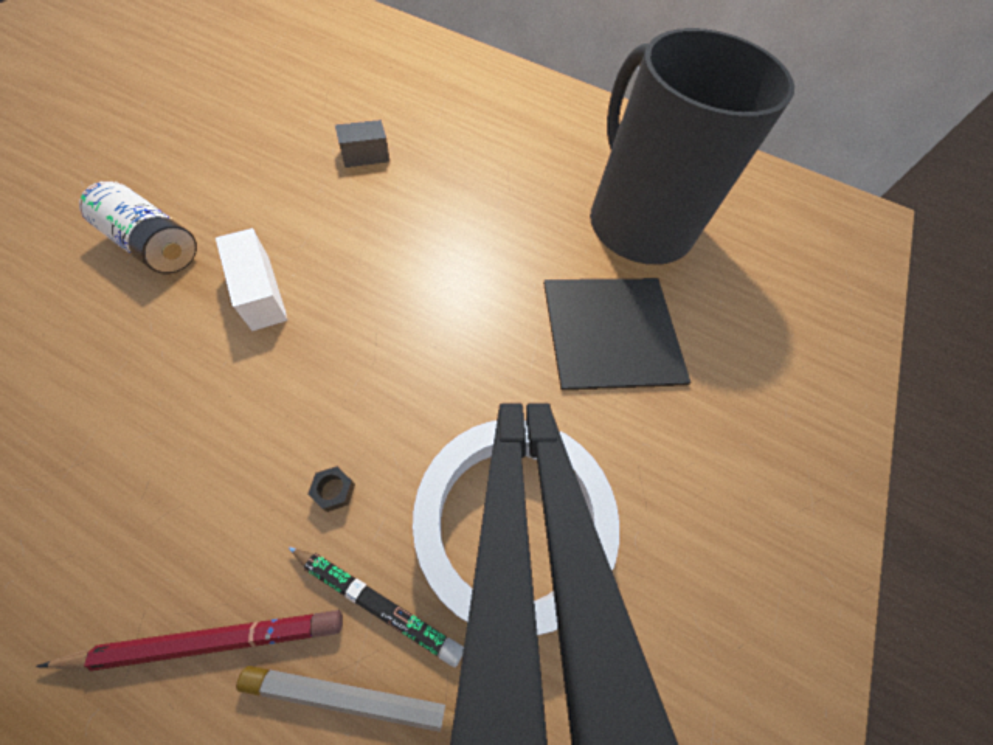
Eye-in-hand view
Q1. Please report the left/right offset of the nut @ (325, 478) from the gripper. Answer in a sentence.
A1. Measured sideways from the fingers, the position of the nut @ (325, 478) is 99mm left.

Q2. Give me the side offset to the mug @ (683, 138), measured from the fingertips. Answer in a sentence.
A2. The lateral shift required before the jaws line up with the mug @ (683, 138) is 95mm right.

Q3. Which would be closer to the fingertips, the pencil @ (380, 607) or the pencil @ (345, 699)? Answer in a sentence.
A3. Of the pencil @ (380, 607) and the pencil @ (345, 699), the one with less distance to the fingertips is the pencil @ (380, 607).

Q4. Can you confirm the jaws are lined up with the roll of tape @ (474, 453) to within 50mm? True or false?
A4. false

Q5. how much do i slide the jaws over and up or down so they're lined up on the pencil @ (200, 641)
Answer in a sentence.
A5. In the plane at right angles to the fingers, the tool must move to align with the pencil @ (200, 641) by 138mm left and 113mm down.

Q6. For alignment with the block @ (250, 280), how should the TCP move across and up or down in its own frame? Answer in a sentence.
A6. The sideways and vertical offset from the gripper's axis to the block @ (250, 280) is 154mm left and 2mm up.

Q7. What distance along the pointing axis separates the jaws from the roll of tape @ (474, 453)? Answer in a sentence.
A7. Ignoring sideways offset, the roll of tape @ (474, 453) is ahead of the fingertips along the tool axis by 55mm.

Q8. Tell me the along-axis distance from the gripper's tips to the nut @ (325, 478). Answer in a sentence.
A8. Looking down the gripper's axis, the fingertips are behind the nut @ (325, 478) by 51mm.

